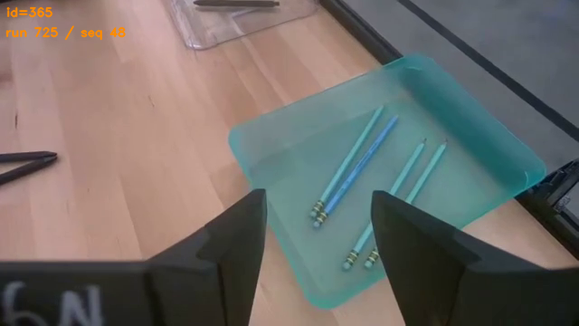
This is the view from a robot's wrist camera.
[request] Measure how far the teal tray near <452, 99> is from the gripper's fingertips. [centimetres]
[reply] About 30.3 cm
